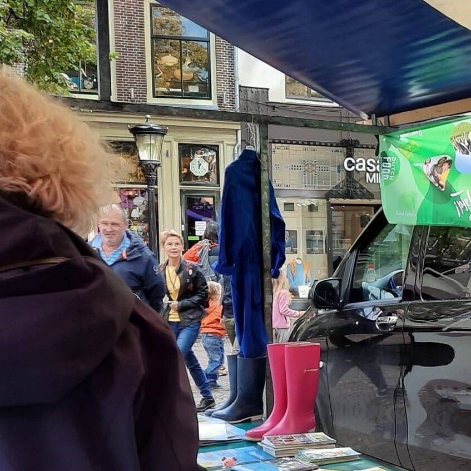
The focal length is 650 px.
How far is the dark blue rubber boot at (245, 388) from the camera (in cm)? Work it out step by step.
Edges: (264, 355), (233, 423)
Actual span ~ 39.7 cm
Span in pixels = sqrt((264 - 233)**2 + (423 - 355)**2) = 75 px
Depth = focal length * actual span / span in pixels = 650 * 39.7 / 75 = 344.1 cm
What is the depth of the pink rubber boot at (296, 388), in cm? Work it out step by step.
Edges: (297, 341), (290, 434)
Actual span ~ 36.1 cm
Span in pixels = sqrt((297 - 290)**2 + (434 - 341)**2) = 93 px
Depth = focal length * actual span / span in pixels = 650 * 36.1 / 93 = 252.3 cm
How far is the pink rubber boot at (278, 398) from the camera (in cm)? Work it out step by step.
Edges: (284, 342), (259, 441)
Actual span ~ 40.3 cm
Span in pixels = sqrt((284 - 259)**2 + (441 - 342)**2) = 102 px
Depth = focal length * actual span / span in pixels = 650 * 40.3 / 102 = 256.8 cm
